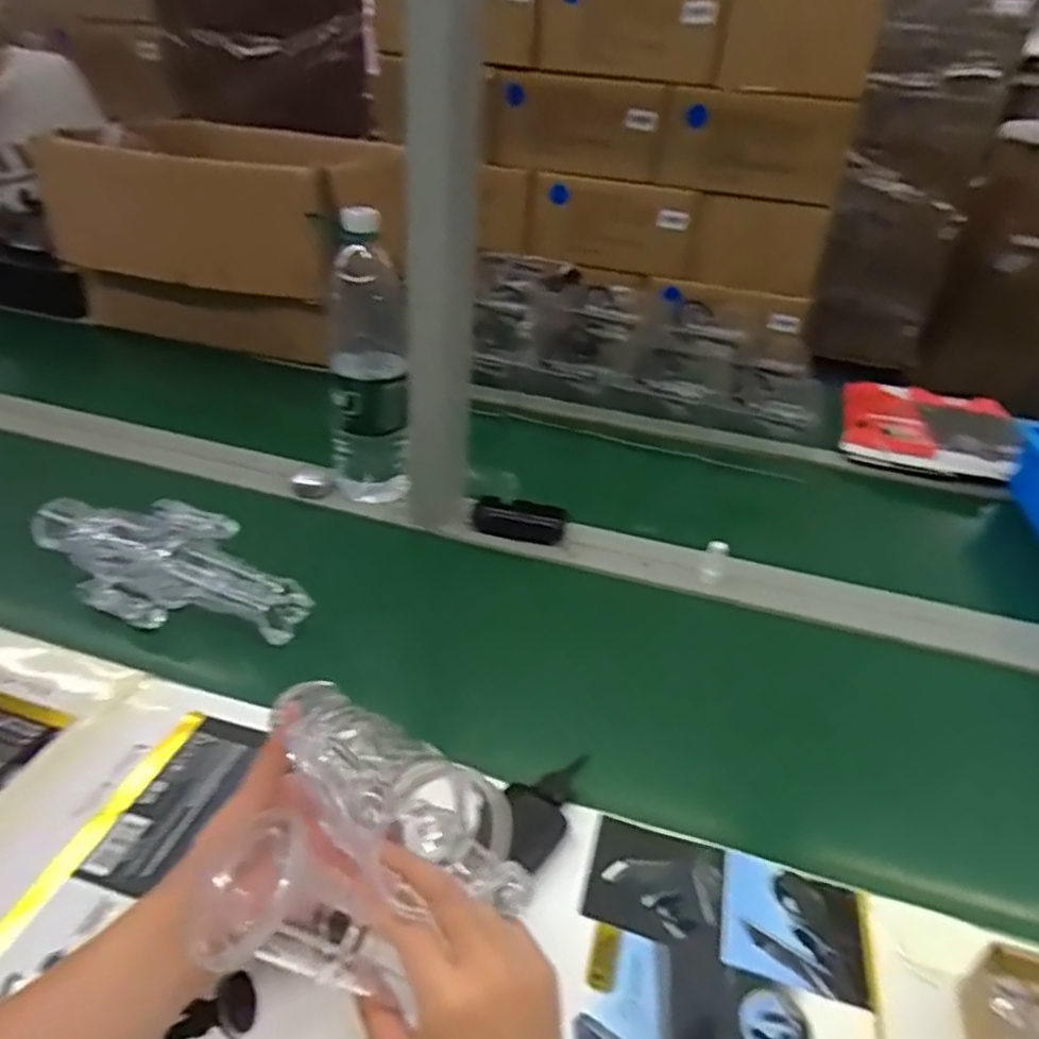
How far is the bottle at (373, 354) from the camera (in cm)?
83.1
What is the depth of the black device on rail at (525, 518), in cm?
85.6
